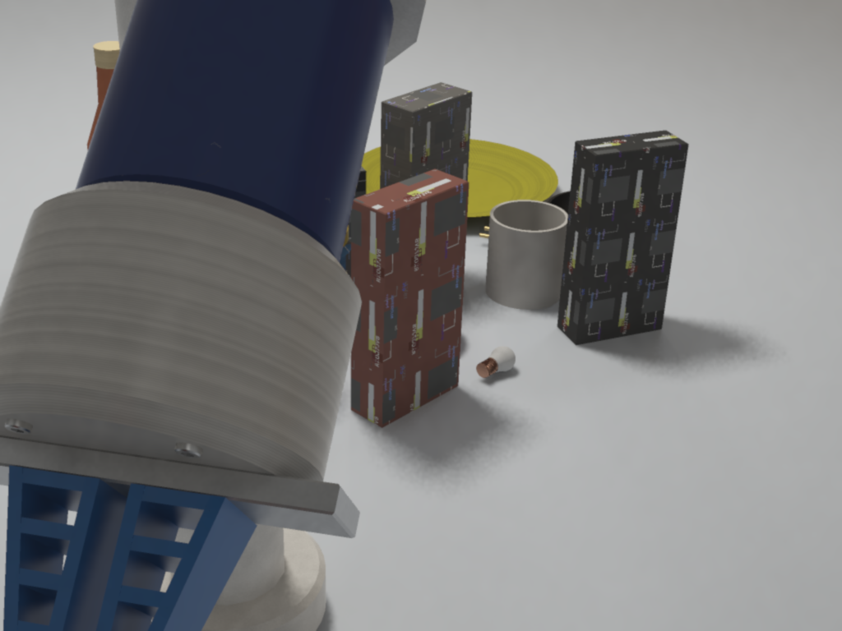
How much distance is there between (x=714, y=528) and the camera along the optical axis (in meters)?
0.865

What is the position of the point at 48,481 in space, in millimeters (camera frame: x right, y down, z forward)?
(-72, 32, 230)

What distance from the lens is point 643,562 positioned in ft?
2.722

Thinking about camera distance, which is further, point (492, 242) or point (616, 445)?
point (492, 242)

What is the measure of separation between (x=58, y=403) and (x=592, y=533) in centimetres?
68.5

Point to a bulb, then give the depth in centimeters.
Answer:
(497, 361), 103.0 centimeters

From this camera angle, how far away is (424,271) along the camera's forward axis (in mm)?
932

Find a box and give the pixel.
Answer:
(620, 235)

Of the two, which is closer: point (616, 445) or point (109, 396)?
point (109, 396)

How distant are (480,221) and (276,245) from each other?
3.638 feet

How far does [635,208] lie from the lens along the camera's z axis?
3.424 ft

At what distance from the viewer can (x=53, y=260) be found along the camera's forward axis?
8.80 inches

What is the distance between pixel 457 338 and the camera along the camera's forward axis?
997mm

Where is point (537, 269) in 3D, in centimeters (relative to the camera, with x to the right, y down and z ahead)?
(11.0, -4.4, 113.0)

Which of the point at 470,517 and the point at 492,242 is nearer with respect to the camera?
the point at 470,517

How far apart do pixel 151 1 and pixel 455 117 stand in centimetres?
86.1

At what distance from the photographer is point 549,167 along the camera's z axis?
55.71 inches

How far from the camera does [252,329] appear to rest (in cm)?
22.0

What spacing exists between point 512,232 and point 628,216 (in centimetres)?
11.9
